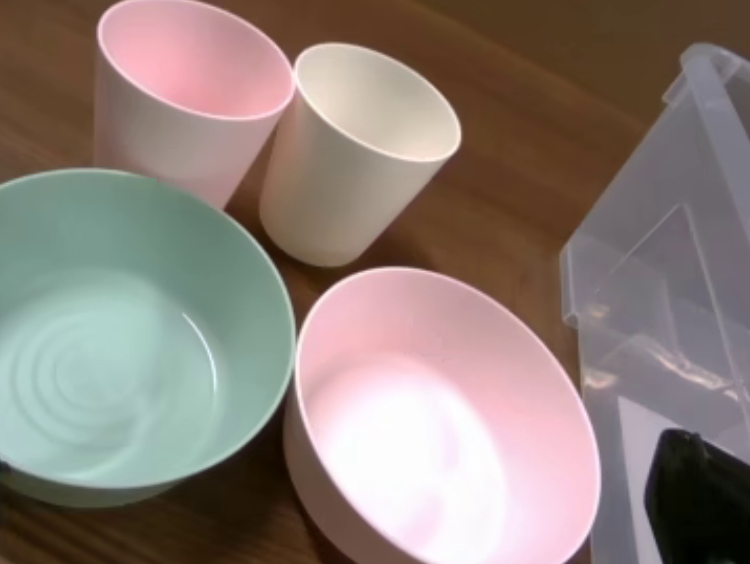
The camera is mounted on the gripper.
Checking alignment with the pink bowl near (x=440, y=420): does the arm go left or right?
right
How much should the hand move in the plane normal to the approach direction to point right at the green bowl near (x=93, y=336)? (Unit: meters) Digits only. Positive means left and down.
0.087, 0.077
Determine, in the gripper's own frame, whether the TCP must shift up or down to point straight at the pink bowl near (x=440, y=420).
down
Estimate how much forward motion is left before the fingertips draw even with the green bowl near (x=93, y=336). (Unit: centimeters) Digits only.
13.6
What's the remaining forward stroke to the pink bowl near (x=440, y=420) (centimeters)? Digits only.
14.8
